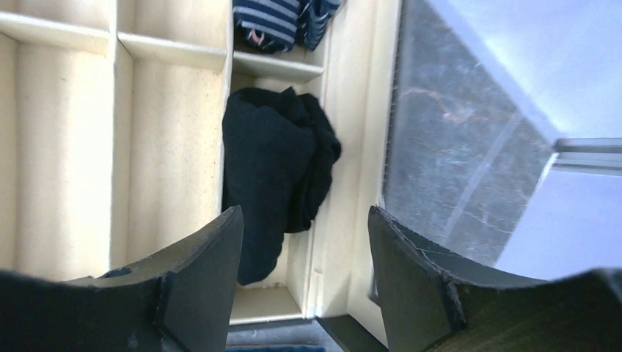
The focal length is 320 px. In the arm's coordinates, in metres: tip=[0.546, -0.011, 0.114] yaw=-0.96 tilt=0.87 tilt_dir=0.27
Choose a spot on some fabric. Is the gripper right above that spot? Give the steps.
Fabric: pixel (279, 138)
Spot straight below the gripper: (283, 200)
Error right in the picture ≈ -0.004 m
Error up in the picture ≈ 0.036 m
Picture right, in the arm's axes = (cos(yaw), sin(yaw)) = (cos(-0.96), sin(-0.96)) = (0.574, -0.819)
Picture up, in the arm's axes = (-sin(yaw), cos(yaw)) = (0.819, 0.574)
Move = error right × picture right + error up × picture up = -0.004 × (0.574, -0.819) + 0.036 × (0.819, 0.574) = (0.027, 0.024) m
New position = tip + move = (0.546, -0.011) + (0.027, 0.024) = (0.573, 0.013) m
Distance to move = √(0.027² + 0.024²) = 0.036 m
Lined up (within 0.02 m)? 0.036 ≥ 0.02, so no
